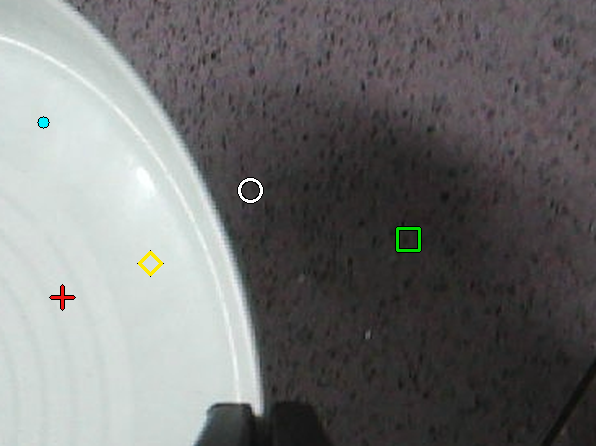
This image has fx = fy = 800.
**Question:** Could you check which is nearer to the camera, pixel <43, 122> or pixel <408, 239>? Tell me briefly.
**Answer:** The nearer one is pixel <43, 122>.

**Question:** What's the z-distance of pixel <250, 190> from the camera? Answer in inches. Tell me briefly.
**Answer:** Estimated at 11.2 in.

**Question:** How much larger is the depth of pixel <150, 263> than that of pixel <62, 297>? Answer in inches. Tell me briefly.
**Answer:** Pixel <150, 263> is farther by 0.8 in.

